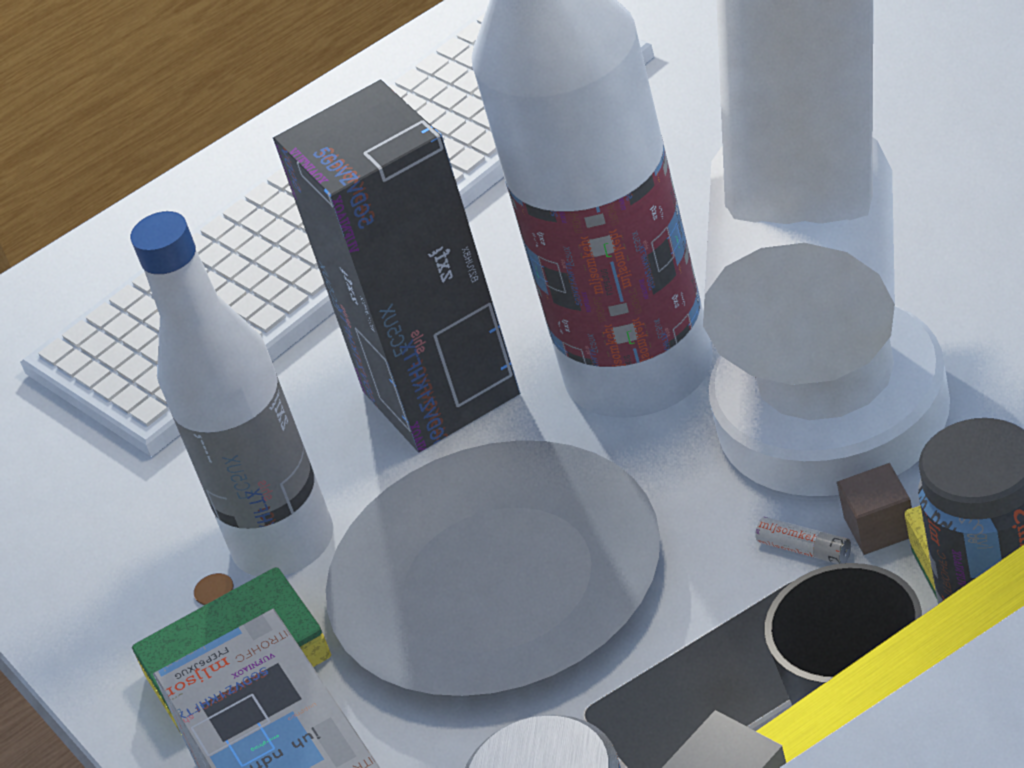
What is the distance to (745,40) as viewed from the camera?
1.358m

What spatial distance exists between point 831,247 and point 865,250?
2.3 centimetres

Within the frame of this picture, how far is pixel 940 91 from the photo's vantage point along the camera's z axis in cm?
175.3

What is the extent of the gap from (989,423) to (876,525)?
0.513ft

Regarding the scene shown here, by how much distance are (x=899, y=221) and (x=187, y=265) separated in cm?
45.7

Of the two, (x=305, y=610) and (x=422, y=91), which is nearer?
(x=305, y=610)

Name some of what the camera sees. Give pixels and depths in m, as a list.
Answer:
- bottle [230, 410]: 1.489 m
- coin [212, 587]: 1.576 m

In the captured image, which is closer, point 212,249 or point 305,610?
point 305,610

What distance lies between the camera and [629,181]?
149.7 cm

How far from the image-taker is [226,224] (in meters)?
1.787

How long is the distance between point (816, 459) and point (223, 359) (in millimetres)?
317

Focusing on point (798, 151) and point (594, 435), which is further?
point (594, 435)

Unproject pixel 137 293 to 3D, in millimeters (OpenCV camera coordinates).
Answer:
(-232, -56, 1757)

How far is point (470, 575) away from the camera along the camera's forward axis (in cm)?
153.6

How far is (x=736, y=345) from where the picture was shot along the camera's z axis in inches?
57.66

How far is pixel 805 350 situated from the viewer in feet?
4.800

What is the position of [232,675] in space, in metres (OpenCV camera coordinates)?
(-0.140, 0.146, 1.422)

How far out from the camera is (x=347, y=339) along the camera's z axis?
1.632 meters
